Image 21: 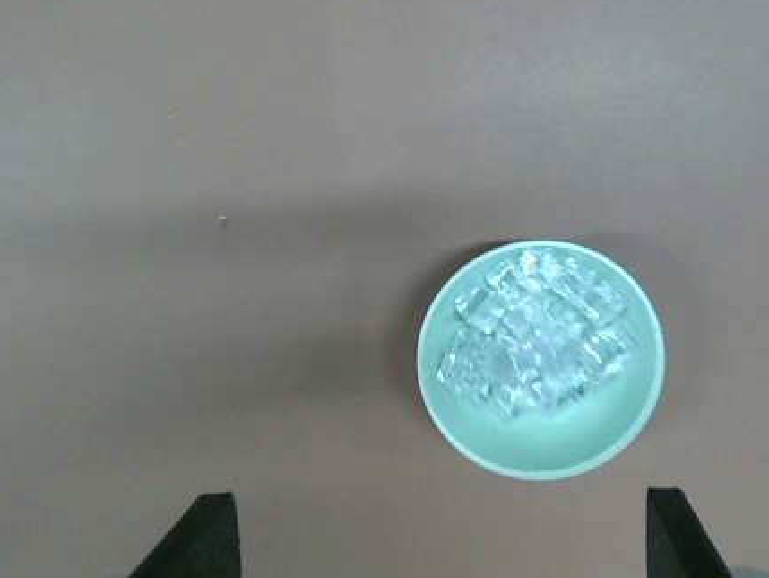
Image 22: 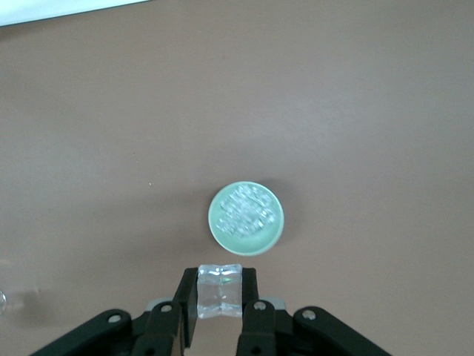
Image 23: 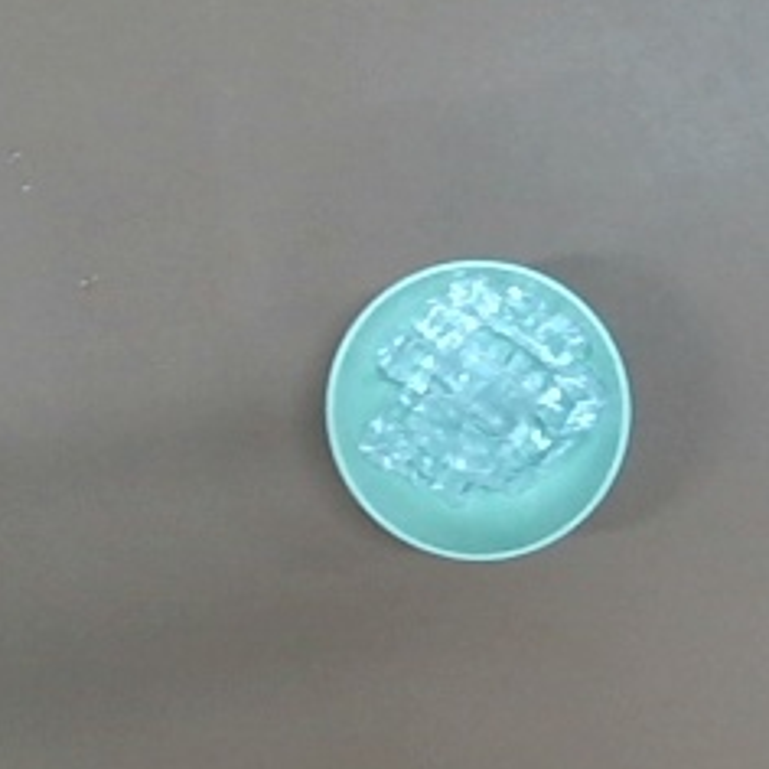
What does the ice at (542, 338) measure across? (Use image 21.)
104 mm or so.
